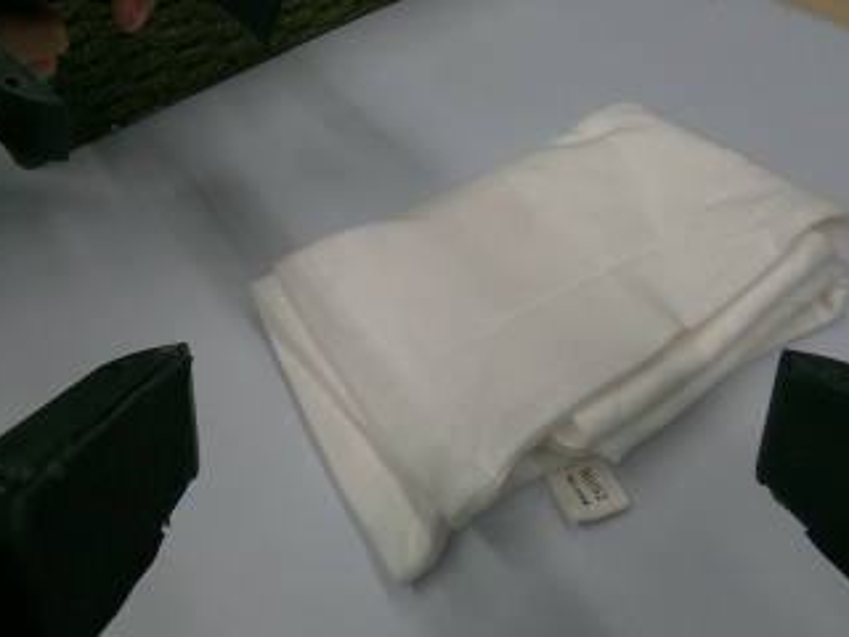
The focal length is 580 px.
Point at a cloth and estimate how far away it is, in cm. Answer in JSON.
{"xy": [547, 306], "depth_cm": 21.4}
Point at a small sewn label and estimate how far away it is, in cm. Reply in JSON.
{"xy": [590, 489], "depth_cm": 19.5}
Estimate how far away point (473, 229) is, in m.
0.24
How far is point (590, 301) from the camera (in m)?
0.21
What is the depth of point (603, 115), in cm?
27.5
